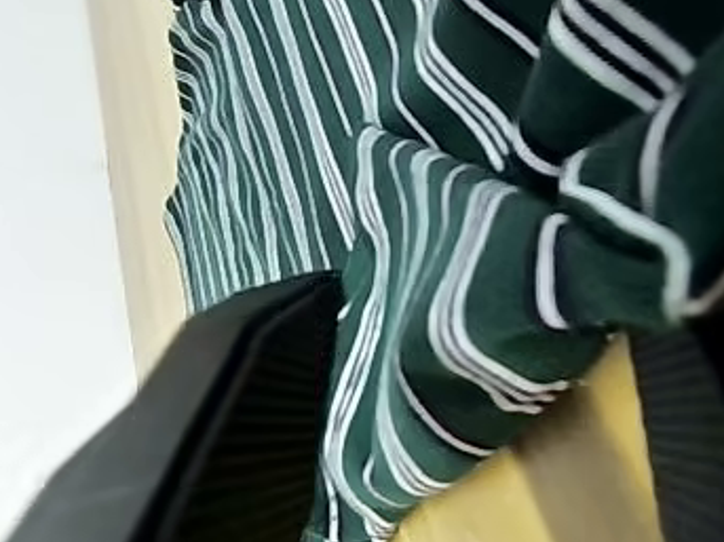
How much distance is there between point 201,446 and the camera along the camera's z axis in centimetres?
6.7

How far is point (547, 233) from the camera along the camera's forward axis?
87 mm

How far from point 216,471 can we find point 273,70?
7.82 inches

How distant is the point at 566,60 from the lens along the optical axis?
8.4cm

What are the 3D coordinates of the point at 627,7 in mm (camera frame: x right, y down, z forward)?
(34, -34, 76)

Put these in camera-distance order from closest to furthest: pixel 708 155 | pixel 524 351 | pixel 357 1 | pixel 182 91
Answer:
1. pixel 708 155
2. pixel 524 351
3. pixel 357 1
4. pixel 182 91

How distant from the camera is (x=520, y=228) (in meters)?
0.093

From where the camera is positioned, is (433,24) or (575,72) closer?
(575,72)

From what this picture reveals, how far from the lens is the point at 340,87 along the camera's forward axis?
0.606 ft

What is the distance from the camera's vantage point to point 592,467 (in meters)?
0.113

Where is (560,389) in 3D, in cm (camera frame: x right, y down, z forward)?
(3.4, 2.1, 10.8)

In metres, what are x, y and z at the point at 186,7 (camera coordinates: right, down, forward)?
(-0.093, -0.143, 0.353)

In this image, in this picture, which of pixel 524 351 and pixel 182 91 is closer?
pixel 524 351

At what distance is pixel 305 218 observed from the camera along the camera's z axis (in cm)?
23.0

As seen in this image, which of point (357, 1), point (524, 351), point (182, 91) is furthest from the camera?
point (182, 91)

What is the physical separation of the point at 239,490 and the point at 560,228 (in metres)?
0.050

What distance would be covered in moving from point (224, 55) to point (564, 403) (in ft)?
0.831

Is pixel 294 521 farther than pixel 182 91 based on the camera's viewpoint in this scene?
No

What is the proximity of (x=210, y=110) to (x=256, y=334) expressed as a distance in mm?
286

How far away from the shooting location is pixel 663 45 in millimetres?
75

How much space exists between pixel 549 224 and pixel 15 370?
789 millimetres

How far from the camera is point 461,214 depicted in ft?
0.369
